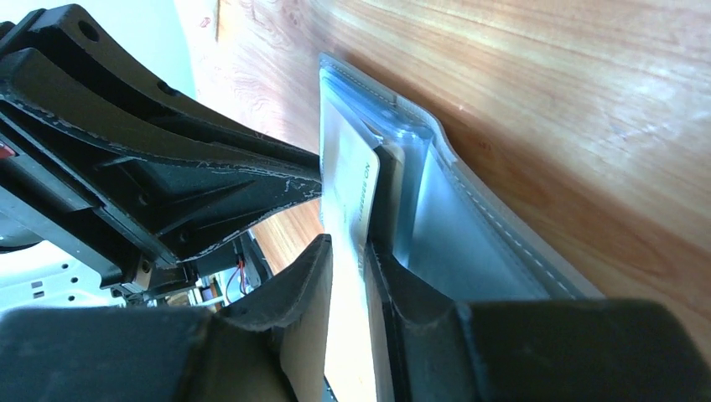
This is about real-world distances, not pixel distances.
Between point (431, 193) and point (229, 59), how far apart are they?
302mm

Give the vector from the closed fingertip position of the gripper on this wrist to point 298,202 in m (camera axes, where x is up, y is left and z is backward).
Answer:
(0.016, 0.020, -0.031)

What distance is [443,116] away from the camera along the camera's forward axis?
0.380 ft

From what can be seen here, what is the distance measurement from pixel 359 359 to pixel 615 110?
20.6 cm

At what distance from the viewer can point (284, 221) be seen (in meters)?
0.31

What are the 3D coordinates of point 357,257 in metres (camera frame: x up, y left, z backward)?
(-0.024, -0.002, -0.145)

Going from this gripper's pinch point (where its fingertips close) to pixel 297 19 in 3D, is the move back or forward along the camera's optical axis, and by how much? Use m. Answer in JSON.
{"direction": "forward", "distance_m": 0.045}

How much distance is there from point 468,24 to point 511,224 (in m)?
0.06

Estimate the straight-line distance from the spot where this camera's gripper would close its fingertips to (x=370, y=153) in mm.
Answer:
47

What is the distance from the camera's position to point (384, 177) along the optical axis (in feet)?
0.40

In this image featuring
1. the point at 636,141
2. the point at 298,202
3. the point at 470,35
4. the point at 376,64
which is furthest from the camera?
the point at 298,202

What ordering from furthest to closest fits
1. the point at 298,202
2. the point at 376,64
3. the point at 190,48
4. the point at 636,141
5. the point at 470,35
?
the point at 190,48 > the point at 298,202 > the point at 376,64 > the point at 470,35 > the point at 636,141

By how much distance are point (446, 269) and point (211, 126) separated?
0.374 feet

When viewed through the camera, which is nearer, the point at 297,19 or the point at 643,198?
the point at 643,198

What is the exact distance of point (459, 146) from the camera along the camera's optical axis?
113mm

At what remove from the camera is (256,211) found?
0.585 feet

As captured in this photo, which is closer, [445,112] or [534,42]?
[534,42]

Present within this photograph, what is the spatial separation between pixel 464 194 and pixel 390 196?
0.086 ft

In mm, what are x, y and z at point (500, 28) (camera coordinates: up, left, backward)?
(44, -38, -91)

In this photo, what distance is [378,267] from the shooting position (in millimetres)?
106

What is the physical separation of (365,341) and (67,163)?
6.74 inches

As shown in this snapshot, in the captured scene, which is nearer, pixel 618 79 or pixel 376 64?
pixel 618 79

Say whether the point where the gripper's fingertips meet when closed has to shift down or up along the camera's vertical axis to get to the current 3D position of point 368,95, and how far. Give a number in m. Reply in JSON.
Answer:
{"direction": "up", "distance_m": 0.057}

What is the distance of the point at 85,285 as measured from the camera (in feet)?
1.23

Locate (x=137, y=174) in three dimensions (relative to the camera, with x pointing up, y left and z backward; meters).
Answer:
(0.010, 0.087, -0.145)

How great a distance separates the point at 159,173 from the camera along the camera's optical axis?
14.8 cm

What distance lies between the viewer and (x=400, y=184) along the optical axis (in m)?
0.12
